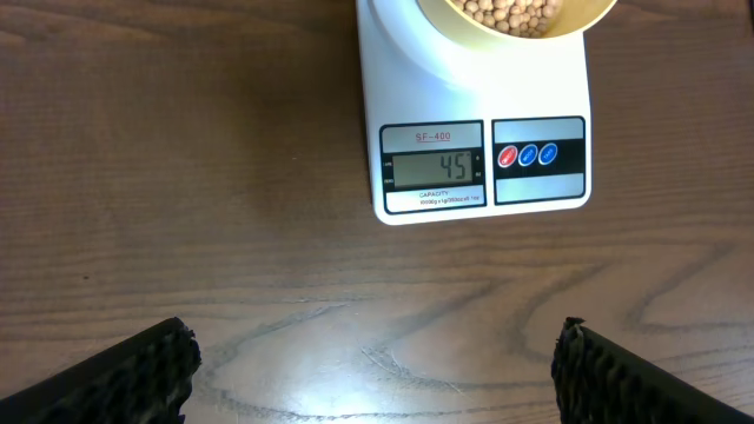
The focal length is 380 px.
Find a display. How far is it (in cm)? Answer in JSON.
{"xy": [428, 169], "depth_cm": 24.1}
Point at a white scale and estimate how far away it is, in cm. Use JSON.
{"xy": [480, 116], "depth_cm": 24.3}
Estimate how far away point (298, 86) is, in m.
0.247
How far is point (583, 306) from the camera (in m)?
0.277
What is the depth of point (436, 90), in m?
0.237
